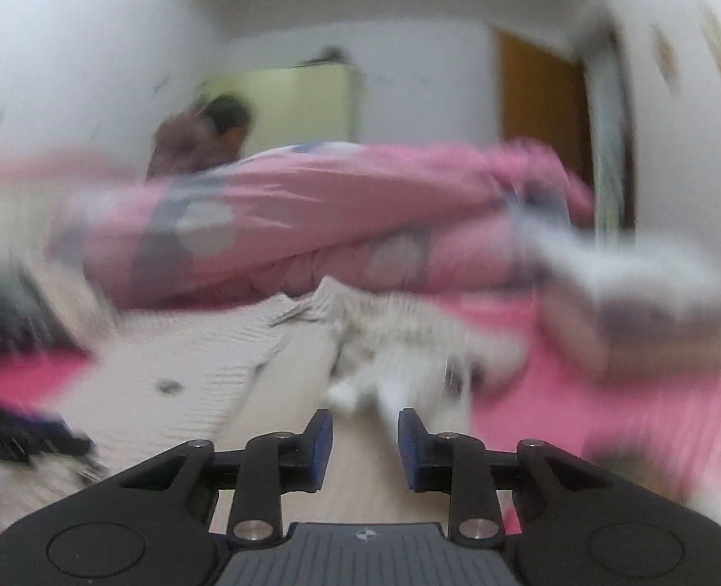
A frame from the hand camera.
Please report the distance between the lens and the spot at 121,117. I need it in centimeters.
approximately 156.8 cm
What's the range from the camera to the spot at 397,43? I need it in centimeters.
approximately 235.2 cm
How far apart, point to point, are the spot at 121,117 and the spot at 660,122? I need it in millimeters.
approximately 2635 mm
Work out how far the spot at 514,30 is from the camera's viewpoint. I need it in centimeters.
approximately 218.7 cm
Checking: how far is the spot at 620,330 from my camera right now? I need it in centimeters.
approximately 35.1 cm
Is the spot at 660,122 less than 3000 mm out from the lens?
yes
